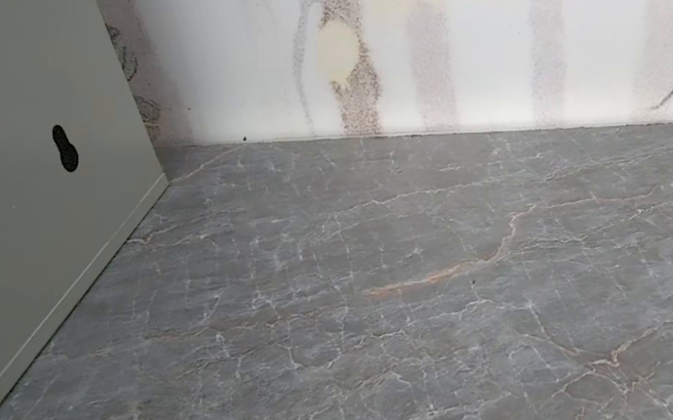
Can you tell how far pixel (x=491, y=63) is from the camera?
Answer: 47.0 centimeters
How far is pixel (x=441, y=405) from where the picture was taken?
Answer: 25.3 centimeters
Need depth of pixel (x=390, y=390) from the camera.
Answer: 26.6 centimeters
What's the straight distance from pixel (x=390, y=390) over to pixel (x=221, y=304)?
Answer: 11.6 centimeters
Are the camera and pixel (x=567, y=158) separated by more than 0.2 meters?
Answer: yes
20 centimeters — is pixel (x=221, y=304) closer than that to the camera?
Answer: no
